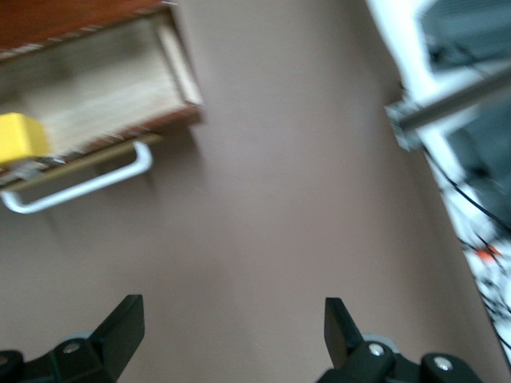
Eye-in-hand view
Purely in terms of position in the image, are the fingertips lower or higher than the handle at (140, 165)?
lower

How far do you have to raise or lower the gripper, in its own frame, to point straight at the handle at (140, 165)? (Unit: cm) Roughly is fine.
7 cm up

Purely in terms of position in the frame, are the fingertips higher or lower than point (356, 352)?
higher

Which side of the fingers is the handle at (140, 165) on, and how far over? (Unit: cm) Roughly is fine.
13 cm to the left

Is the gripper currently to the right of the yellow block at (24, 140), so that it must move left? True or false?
true

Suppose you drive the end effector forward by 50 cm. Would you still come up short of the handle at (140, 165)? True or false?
false

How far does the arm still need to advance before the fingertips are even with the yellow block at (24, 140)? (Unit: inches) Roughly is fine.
7 in

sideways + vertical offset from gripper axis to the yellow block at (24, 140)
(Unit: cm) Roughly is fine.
23 cm to the left; 10 cm up

